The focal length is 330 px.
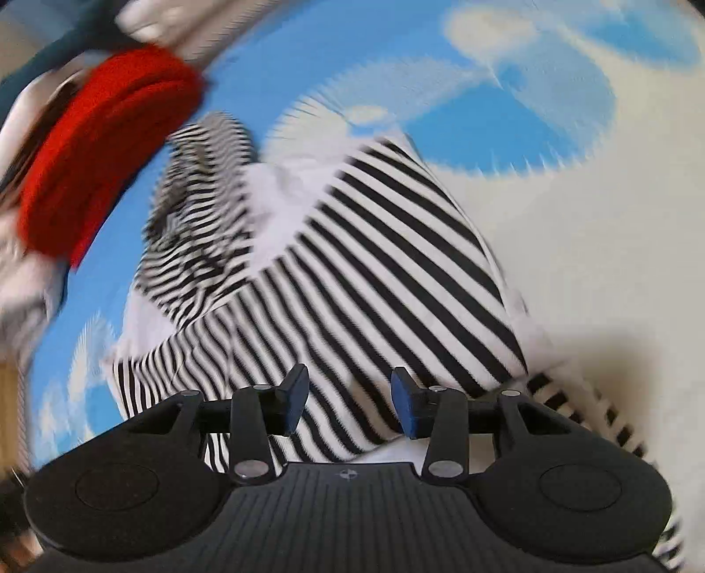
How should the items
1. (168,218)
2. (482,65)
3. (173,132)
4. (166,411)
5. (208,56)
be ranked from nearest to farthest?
(166,411), (482,65), (168,218), (173,132), (208,56)

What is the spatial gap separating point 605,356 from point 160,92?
768mm

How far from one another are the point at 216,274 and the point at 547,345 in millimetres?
309

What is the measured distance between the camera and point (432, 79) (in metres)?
0.306

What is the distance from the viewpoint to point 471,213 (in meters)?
0.239

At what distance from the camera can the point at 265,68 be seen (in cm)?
50.1

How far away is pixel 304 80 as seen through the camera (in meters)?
0.417

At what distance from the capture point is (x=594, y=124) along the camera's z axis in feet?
0.679

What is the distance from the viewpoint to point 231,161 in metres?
0.361

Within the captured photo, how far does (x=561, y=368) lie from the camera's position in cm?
17.4

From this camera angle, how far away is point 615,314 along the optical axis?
6.60 inches

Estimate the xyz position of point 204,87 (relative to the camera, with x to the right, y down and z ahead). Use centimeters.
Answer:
(-35.6, -50.4, 62.1)

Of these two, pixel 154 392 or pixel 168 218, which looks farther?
pixel 168 218

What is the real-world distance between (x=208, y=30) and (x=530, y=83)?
1.029 metres

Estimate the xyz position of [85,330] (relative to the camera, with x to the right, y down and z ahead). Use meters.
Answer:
(-0.534, 0.069, 0.501)

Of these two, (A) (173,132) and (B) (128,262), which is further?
(A) (173,132)

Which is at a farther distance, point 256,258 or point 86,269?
point 86,269

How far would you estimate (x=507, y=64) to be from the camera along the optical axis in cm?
26.9

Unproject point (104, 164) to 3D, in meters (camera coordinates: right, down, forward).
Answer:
(-0.534, -0.284, 0.521)

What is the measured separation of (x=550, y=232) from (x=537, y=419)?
179 millimetres

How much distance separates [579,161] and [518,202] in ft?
0.238

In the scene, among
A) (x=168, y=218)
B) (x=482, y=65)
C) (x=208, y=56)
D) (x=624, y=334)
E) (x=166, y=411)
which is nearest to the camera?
(x=166, y=411)

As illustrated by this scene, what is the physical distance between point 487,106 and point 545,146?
0.249 ft
